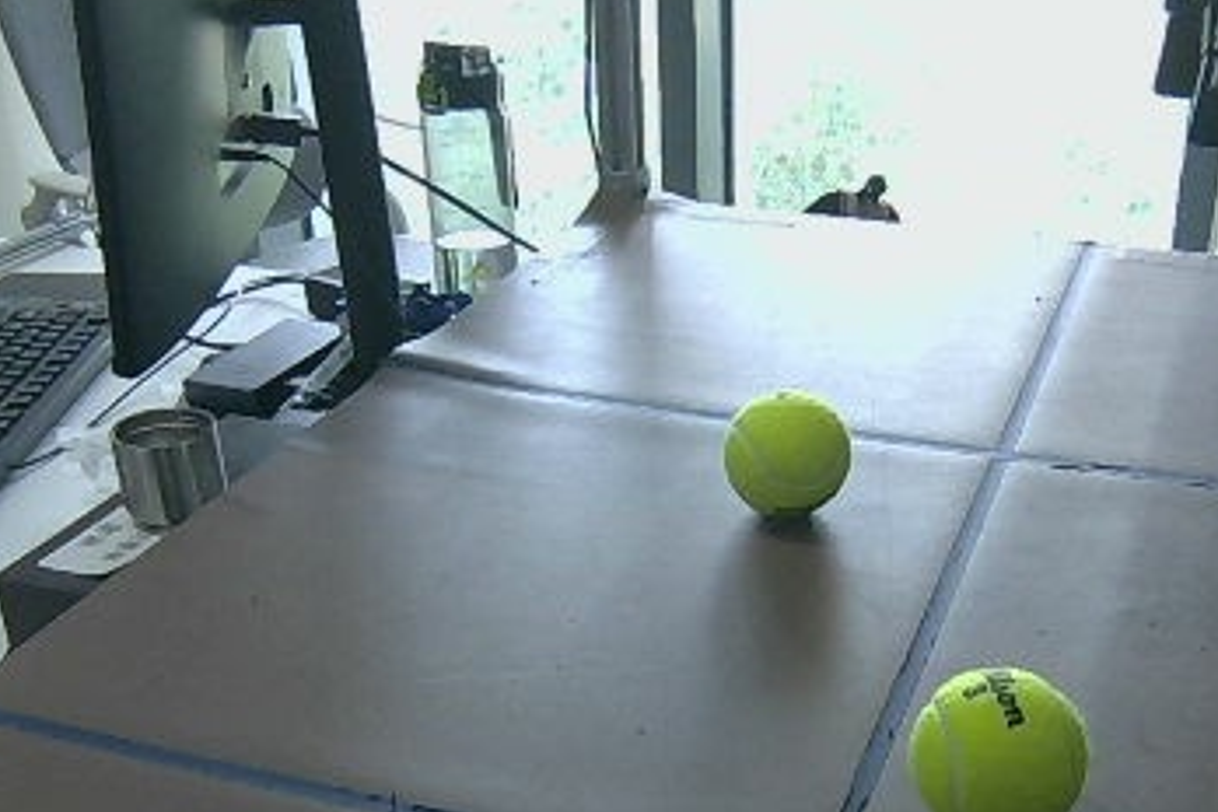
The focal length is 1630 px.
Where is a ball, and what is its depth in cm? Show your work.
Position in the image: (999, 743)
Opposite edges: (911, 754), (1086, 754)
Size in pixels = 1086 - 911 = 175 px
Real size ≈ 6.5 cm
Distance = focal length × real size / size in pixels = 1630 × 6.5 / 175 = 60.5 cm
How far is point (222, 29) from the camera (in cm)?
105.9
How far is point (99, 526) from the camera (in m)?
0.922
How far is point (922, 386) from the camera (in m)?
1.024
